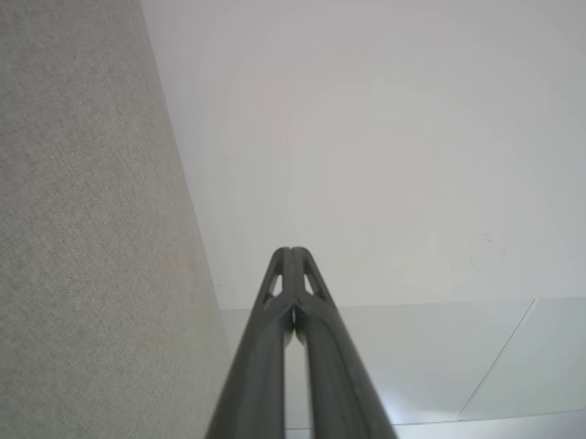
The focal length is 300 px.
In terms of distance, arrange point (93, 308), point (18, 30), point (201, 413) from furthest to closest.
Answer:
point (201, 413) → point (93, 308) → point (18, 30)

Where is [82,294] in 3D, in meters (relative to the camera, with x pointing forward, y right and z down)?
(0.196, -0.141, 0.050)

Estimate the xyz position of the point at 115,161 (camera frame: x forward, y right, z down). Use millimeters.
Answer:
(231, -141, -46)

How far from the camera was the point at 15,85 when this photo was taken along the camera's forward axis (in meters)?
0.147

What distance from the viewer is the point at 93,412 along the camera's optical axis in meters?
0.205

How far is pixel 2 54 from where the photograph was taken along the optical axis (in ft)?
0.455

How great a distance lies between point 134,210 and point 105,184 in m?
0.040

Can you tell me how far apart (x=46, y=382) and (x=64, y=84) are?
182mm

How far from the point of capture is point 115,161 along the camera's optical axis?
23.1 cm

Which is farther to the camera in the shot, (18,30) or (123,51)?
(123,51)

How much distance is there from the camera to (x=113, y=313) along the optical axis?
0.226 m

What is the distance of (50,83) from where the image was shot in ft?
0.554

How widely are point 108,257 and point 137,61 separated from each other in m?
0.180

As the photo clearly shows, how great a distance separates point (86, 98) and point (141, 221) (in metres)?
0.109

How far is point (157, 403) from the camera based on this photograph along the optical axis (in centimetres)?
28.9

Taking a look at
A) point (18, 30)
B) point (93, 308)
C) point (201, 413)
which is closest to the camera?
point (18, 30)

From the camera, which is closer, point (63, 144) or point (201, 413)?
point (63, 144)

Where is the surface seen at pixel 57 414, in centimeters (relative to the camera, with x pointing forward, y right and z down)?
(17.8, -14.5, 12.1)

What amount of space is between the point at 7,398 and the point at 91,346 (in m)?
0.057

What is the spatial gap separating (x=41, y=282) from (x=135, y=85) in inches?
7.20

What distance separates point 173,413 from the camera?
0.331 meters

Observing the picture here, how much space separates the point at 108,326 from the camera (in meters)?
0.220
